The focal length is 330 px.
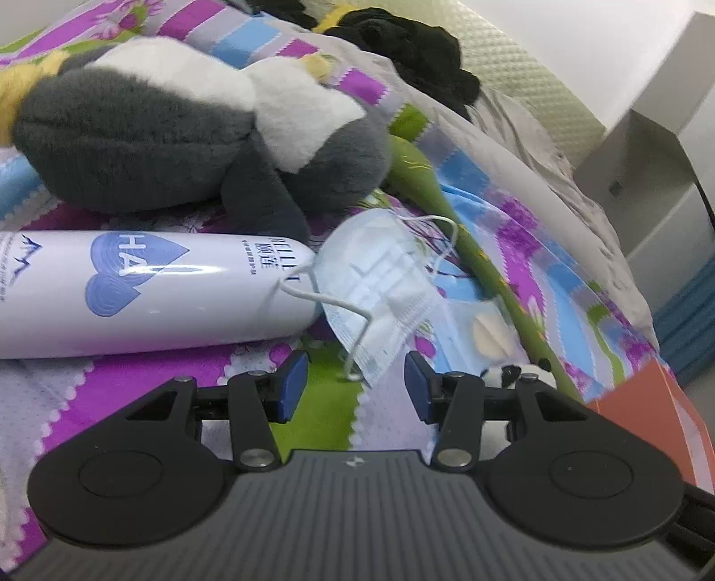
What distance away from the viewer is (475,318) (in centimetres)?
29.7

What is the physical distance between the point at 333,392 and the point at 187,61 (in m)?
0.22

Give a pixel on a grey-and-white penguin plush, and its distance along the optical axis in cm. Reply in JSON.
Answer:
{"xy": [156, 130], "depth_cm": 13.3}

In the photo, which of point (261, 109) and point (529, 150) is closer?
point (261, 109)

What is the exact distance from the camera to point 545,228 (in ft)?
1.65

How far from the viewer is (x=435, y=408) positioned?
3.99 inches

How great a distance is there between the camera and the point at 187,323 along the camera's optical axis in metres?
0.14

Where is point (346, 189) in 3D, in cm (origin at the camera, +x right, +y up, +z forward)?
(-0.7, 6.5, 23.5)

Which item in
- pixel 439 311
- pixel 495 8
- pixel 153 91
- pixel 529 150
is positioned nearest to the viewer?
pixel 153 91

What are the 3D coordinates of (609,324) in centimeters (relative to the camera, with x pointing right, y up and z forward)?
(49.2, -8.6, 51.1)

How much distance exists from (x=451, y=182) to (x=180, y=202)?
39.9 cm

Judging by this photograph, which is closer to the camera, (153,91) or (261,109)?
(153,91)

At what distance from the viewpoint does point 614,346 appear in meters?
0.50

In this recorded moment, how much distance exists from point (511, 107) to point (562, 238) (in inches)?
21.67

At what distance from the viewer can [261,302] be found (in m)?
0.16

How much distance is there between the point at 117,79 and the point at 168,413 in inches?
6.33

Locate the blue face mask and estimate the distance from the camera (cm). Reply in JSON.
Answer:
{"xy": [380, 286], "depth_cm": 22.7}

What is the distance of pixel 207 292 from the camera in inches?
5.50

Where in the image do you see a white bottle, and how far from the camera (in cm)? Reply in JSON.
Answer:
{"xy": [148, 291], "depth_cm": 12.0}

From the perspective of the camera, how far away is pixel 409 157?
0.39 m
